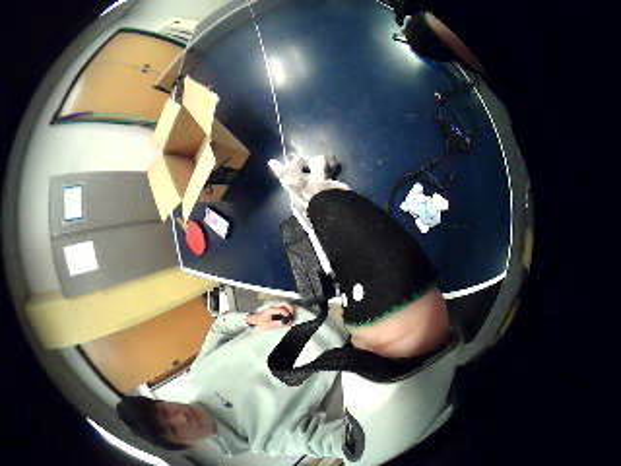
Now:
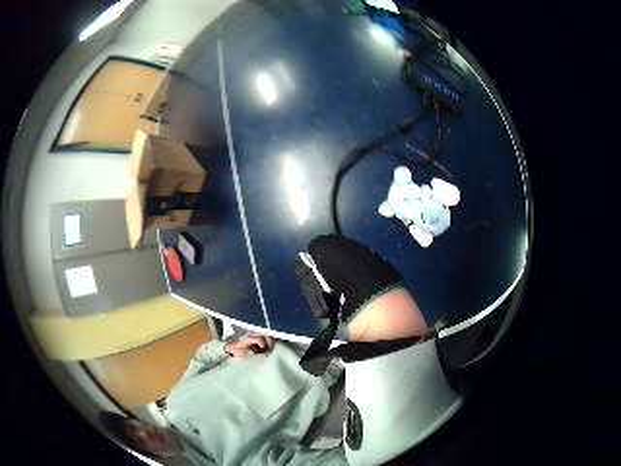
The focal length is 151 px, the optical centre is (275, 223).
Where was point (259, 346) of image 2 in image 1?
[282, 315]
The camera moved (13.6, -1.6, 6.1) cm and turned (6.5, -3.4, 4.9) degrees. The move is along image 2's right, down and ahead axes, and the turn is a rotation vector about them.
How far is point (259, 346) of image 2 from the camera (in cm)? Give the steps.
Same point in image 1: (282, 315)
Lens distortion: too large to triangulate
Depth by eye ≈ 35.7 cm
